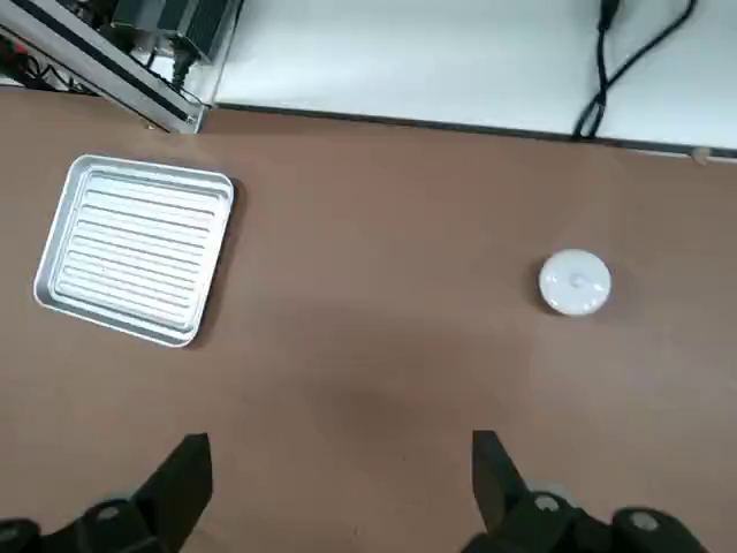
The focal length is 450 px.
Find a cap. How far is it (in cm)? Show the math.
Position in the image: (575, 282)
Opposite edges: (575, 249), (575, 316)
Span in pixels = 316 - 249 = 67 px
True span ≈ 5.2 cm
Distance from the camera = focal length × true span / span in pixels = 450 × 5.2 / 67 = 34.9 cm
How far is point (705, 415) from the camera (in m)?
0.340
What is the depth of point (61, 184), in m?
0.583
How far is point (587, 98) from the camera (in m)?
0.401
